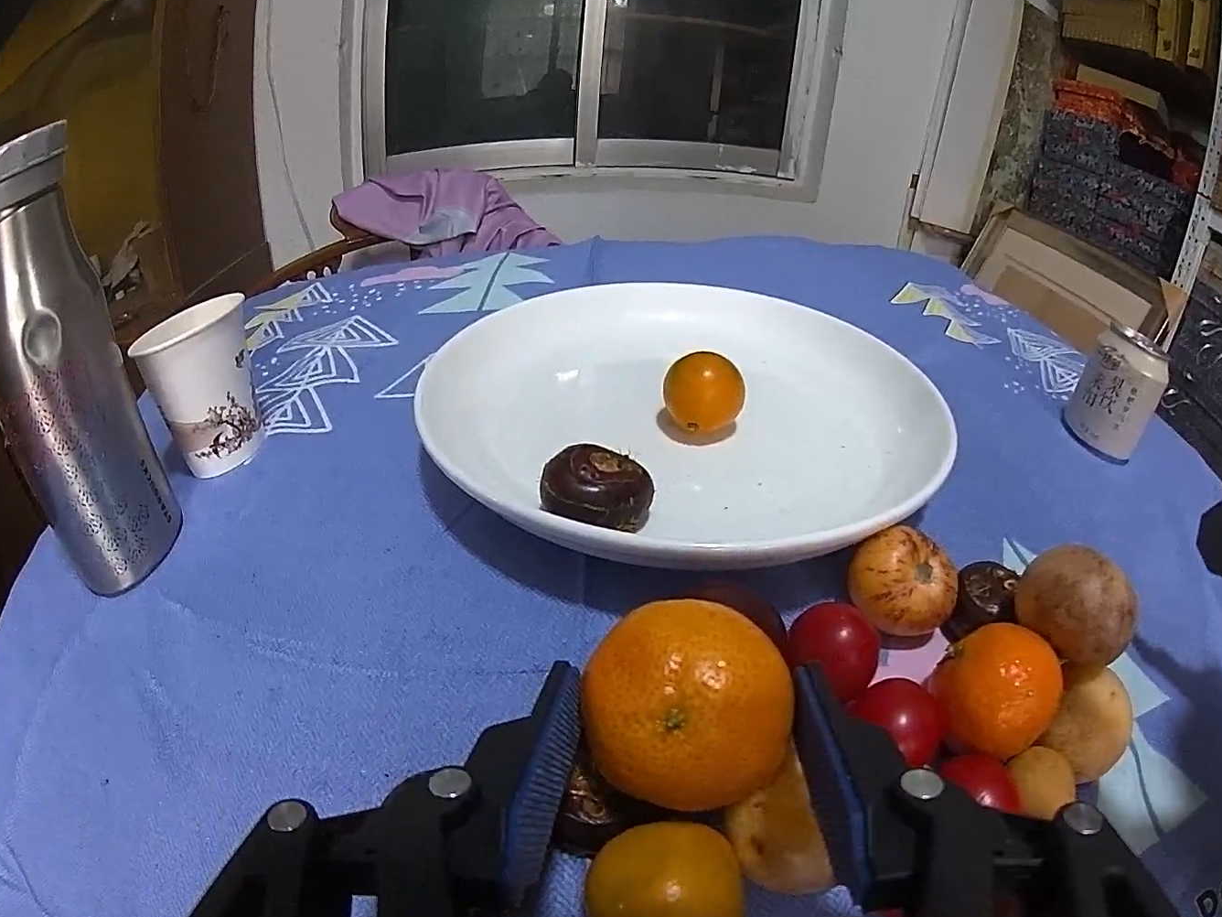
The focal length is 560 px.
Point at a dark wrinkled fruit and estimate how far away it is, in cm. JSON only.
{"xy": [598, 486], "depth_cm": 19.1}
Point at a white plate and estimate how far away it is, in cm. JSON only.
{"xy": [841, 440], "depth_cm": 27.2}
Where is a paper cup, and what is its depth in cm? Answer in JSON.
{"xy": [217, 362], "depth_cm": 19.5}
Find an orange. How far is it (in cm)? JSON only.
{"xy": [684, 688], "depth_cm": 10.4}
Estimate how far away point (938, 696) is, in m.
0.150
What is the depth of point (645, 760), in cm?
10.4
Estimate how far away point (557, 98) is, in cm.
104.4
